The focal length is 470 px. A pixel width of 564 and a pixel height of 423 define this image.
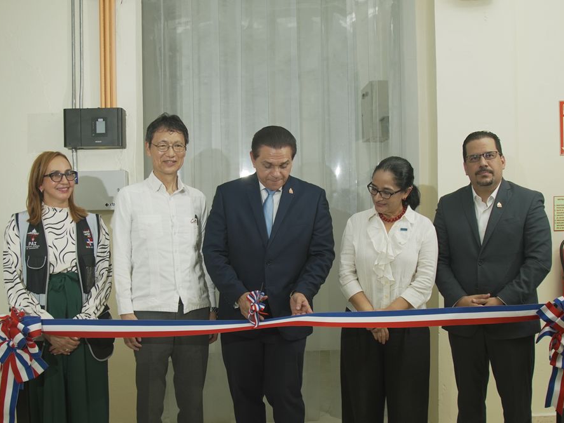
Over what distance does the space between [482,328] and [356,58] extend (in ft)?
6.46

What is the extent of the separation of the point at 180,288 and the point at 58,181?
0.82 meters

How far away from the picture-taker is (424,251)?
2.40 meters

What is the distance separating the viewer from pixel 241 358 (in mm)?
2366

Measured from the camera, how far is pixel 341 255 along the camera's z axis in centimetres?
250

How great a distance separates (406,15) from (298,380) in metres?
2.54

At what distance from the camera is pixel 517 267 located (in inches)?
93.5

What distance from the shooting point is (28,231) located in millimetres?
2342

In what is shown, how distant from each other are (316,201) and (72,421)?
1.61m

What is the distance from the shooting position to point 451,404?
3.16m

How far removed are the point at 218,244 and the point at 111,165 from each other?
4.07 ft

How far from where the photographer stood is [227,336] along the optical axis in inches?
94.3

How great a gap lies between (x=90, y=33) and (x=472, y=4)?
8.44ft

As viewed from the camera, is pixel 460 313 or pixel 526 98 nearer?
pixel 460 313

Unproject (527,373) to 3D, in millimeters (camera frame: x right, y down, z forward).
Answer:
(1217, 804, 2329)

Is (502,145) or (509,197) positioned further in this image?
(502,145)

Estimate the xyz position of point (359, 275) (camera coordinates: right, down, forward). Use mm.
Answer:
(402, 332, 2454)

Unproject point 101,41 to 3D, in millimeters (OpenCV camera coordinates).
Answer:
(-1183, -1116, 3122)

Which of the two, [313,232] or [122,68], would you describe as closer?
[313,232]

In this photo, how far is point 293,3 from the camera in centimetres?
328

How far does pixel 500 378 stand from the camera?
7.68ft
